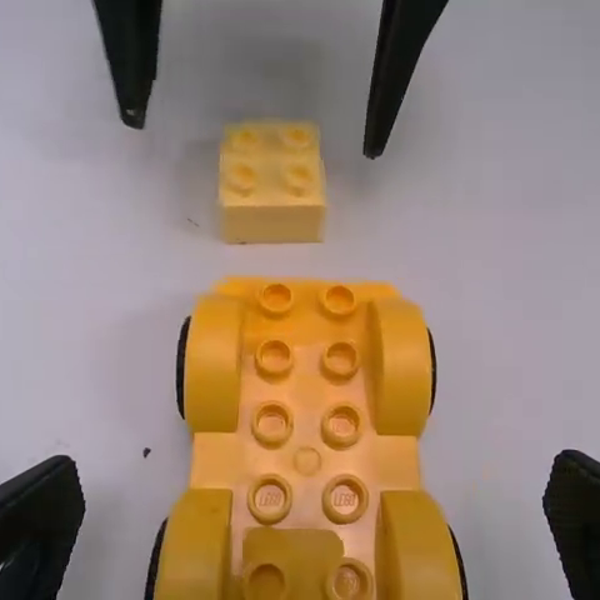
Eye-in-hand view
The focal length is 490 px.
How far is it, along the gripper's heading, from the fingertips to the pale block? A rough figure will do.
roughly 8 cm
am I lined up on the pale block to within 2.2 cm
no
